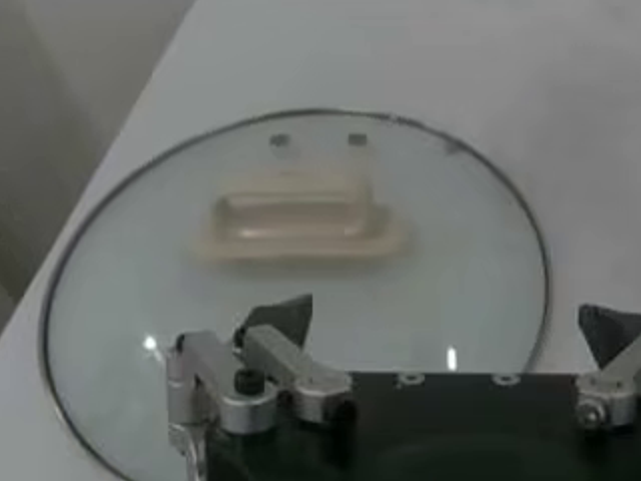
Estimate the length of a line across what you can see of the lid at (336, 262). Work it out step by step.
Actual size ≈ 27.8 cm
Endpoints: (47, 378), (516, 191)
Size in pixels = sqrt((516 - 47)^2 + (378 - 191)^2) = 505 px
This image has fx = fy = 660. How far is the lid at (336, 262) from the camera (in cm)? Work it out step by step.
Distance = focal length * actual size / size in pixels = 660 * 27.8 / 505 = 36.3 cm
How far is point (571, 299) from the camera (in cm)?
36.2
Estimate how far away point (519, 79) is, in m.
0.516
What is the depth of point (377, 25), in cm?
57.5
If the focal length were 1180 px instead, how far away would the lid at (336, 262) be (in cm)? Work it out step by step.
Distance = focal length * actual size / size in pixels = 1180 * 27.8 / 505 = 65.0 cm
